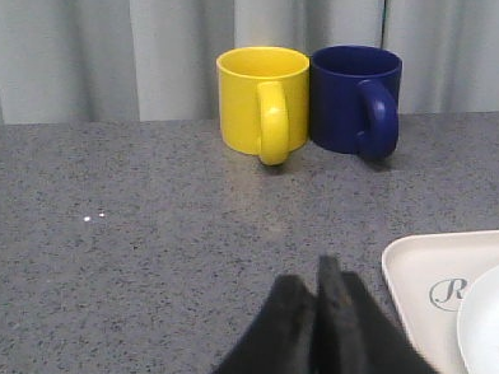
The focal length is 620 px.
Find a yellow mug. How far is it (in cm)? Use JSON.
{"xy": [264, 79], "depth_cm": 56.1}
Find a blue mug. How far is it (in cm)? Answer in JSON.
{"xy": [354, 79], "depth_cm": 56.6}
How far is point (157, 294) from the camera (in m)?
0.42
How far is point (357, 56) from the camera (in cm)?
63.8
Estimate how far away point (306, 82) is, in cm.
59.1
